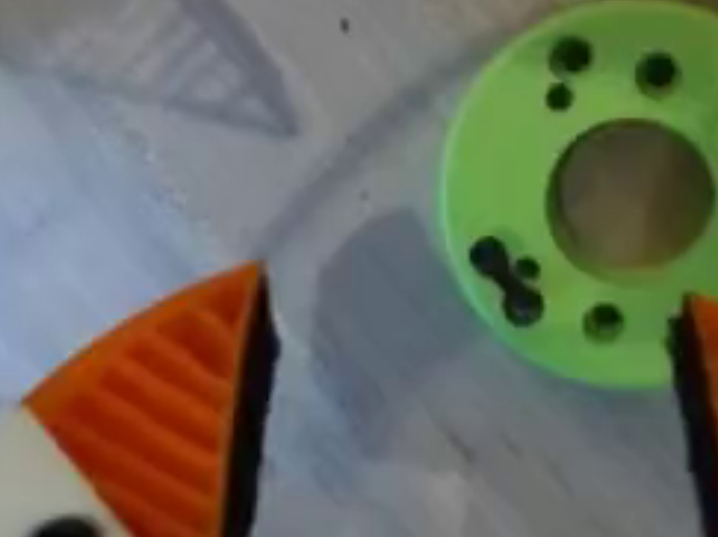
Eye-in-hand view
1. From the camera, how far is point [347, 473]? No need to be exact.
29 cm
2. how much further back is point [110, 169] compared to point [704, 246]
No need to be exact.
6 cm
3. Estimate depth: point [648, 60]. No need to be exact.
23 cm
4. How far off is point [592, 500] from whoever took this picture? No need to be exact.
28 cm
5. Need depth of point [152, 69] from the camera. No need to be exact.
28 cm
